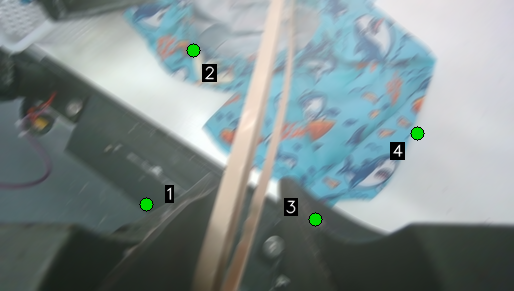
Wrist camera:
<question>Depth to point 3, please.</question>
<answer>0.079 m</answer>
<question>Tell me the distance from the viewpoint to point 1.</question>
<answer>0.467 m</answer>
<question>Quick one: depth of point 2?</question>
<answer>0.401 m</answer>
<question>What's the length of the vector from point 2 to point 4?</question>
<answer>0.346 m</answer>
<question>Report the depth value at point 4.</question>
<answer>0.357 m</answer>
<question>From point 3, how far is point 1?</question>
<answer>0.450 m</answer>
